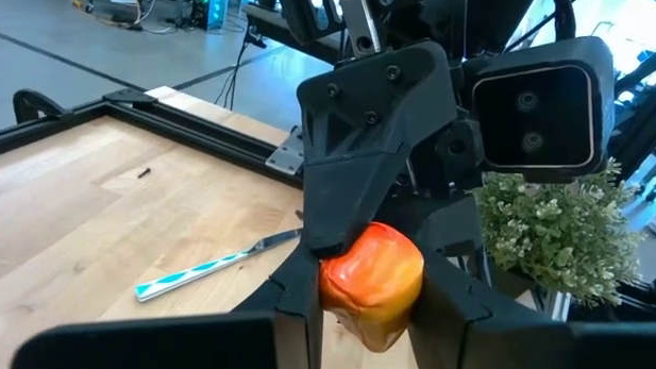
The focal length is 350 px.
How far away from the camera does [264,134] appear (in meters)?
0.645

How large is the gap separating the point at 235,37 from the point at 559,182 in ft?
16.520

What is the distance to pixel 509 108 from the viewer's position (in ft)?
0.479

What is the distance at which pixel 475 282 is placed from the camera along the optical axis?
7.3cm

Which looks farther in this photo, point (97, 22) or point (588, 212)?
point (97, 22)

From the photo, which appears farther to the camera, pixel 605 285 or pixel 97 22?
pixel 97 22

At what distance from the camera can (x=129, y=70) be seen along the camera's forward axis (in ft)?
9.318

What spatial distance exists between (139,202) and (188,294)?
152mm

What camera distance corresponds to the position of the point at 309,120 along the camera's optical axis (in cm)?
13.3

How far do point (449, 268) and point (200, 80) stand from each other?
11.116ft

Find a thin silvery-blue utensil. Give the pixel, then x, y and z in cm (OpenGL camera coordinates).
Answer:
(195, 272), at (-13.7, -9.1, -35.4)

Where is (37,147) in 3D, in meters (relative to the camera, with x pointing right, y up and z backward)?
(-0.383, 0.049, -0.452)

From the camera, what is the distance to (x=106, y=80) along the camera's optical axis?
260.4 cm

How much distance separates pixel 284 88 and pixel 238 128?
296.5 centimetres

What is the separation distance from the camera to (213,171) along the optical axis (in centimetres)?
52.0

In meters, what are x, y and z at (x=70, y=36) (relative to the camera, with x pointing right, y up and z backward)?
(-2.306, 1.323, -3.080)

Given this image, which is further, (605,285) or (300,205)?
(300,205)

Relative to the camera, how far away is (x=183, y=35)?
4042 mm
